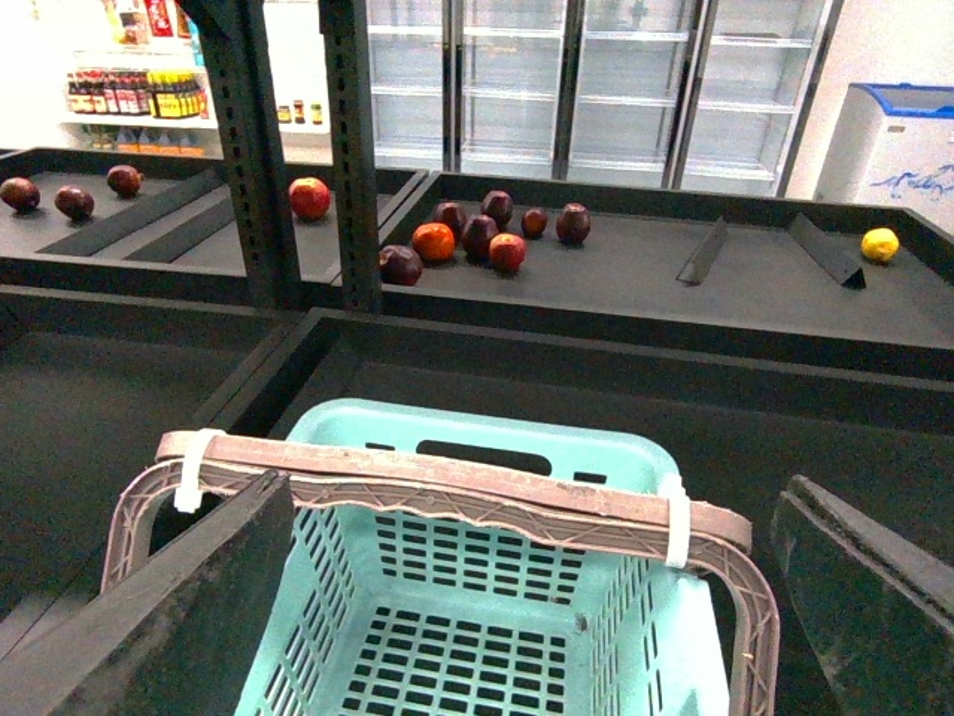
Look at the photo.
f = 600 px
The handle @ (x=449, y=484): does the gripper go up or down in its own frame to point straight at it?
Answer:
down
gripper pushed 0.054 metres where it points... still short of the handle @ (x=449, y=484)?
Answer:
yes
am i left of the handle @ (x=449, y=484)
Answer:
no
